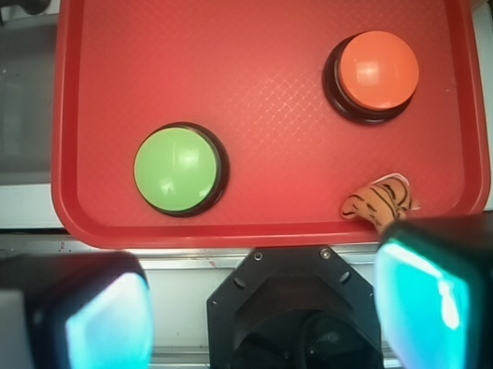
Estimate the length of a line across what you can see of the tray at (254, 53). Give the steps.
Real size ≈ 40.3 cm
Edge pixels: (54, 98), (480, 85)
Size in pixels = sqrt((480 - 54)^2 + (98 - 85)^2) = 426 px
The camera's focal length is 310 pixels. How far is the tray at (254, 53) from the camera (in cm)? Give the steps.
Distance from the camera = focal length * real size / size in pixels = 310 * 40.3 / 426 = 29.3 cm
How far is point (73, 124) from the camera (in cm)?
28.4
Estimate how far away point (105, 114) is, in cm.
29.0
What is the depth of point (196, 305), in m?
0.28
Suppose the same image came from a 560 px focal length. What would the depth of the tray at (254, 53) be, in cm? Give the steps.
Distance from the camera = focal length * real size / size in pixels = 560 * 40.3 / 426 = 53.0 cm
